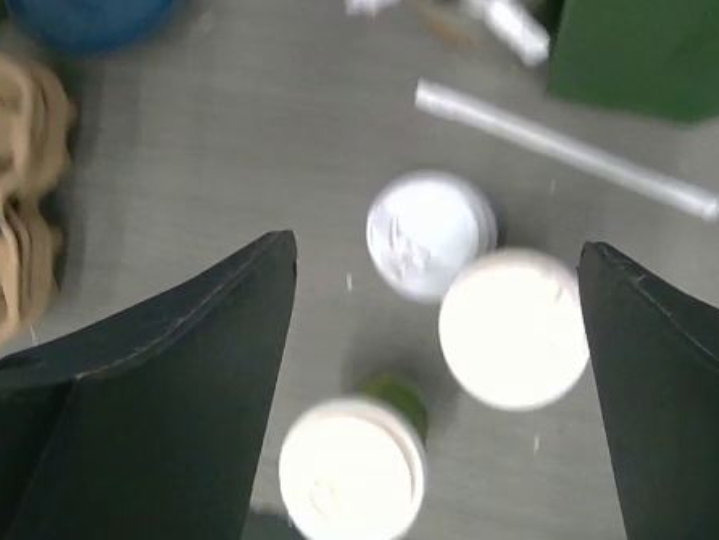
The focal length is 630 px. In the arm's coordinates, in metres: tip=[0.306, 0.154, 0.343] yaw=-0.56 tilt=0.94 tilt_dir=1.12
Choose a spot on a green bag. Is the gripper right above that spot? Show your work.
Green bag: pixel (685, 24)
Going straight down, the gripper lands at: (505, 225)
Gap right in the picture ≈ 0.083 m
Gap up in the picture ≈ 0.085 m
Picture right, in the arm's axes = (cos(yaw), sin(yaw)) = (cos(-0.56), sin(-0.56)) = (0.847, -0.531)
Picture up, in the arm's axes = (-sin(yaw), cos(yaw)) = (0.531, 0.847)
Move = gap right × picture right + gap up × picture up = 0.083 × (0.847, -0.531) + 0.085 × (0.531, 0.847) = (0.115, 0.028) m
Target = tip + move = (0.306, 0.154) + (0.115, 0.028) = (0.421, 0.182) m
Distance to move = √(0.115² + 0.028²) = 0.118 m
Lined up (within 0.02 m)? 0.118 ≥ 0.02, so no
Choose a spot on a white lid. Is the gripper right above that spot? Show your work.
White lid: pixel (513, 332)
Going straight down, the gripper lands at: (505, 225)
Gap right in the picture ≈ 0.011 m
Gap up in the picture ≈ -0.058 m
Picture right, in the arm's axes = (cos(yaw), sin(yaw)) = (cos(-0.56), sin(-0.56)) = (0.847, -0.531)
Picture up, in the arm's axes = (-sin(yaw), cos(yaw)) = (0.531, 0.847)
Move = gap right × picture right + gap up × picture up = 0.011 × (0.847, -0.531) + (-0.058) × (0.531, 0.847) = (-0.021, -0.055) m
Target = tip + move = (0.306, 0.154) + (-0.021, -0.055) = (0.285, 0.099) m
Distance to move = √((-0.021)² + (-0.055)²) = 0.059 m
Lined up (within 0.02 m)? 0.059 ≥ 0.02, so no
